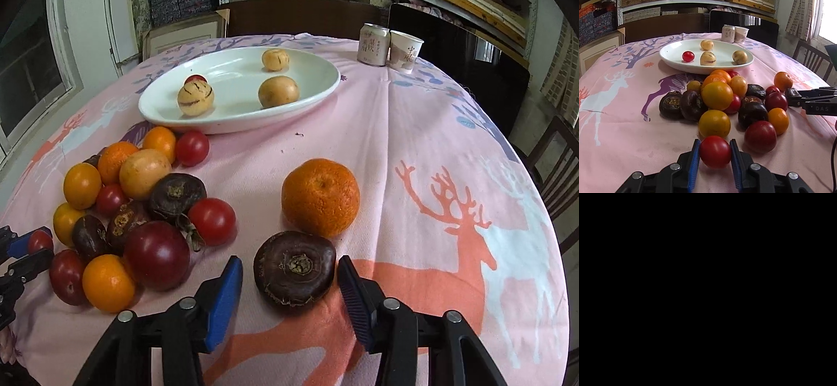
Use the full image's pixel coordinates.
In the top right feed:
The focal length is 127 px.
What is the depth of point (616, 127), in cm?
14.3
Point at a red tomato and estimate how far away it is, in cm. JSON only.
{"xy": [715, 152], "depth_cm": 10.4}
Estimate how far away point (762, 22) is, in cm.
119.0
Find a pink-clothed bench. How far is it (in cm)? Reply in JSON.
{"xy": [613, 140], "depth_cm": 12.5}
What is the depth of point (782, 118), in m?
0.149
